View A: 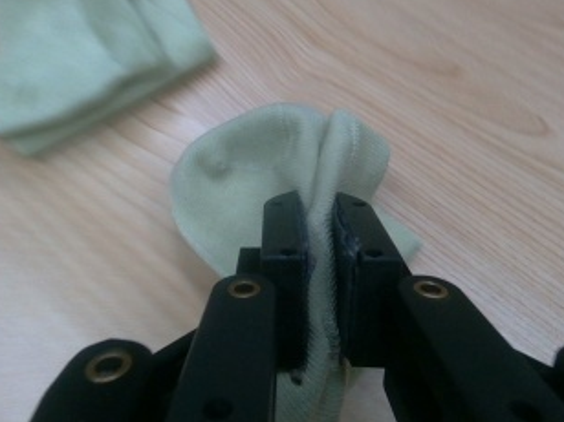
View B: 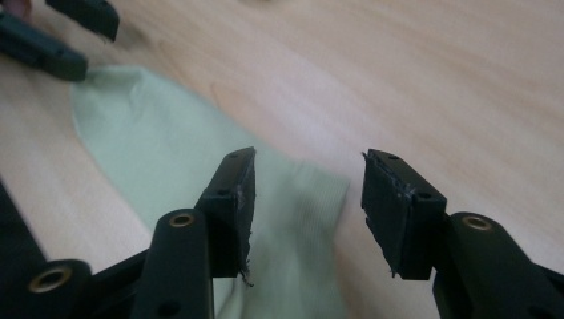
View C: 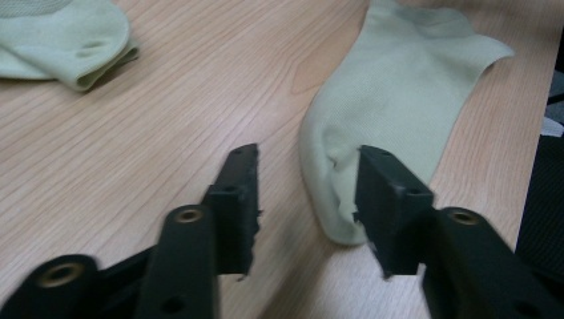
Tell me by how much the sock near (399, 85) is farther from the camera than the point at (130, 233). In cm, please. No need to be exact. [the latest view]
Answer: I'd say 5 centimetres.
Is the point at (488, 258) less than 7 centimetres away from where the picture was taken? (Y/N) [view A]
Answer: N.
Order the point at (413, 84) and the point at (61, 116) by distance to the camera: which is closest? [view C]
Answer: The nearer one is the point at (61, 116).
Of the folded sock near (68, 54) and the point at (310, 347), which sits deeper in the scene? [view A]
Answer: I think the folded sock near (68, 54).
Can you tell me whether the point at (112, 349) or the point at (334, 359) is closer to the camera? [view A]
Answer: The point at (112, 349).
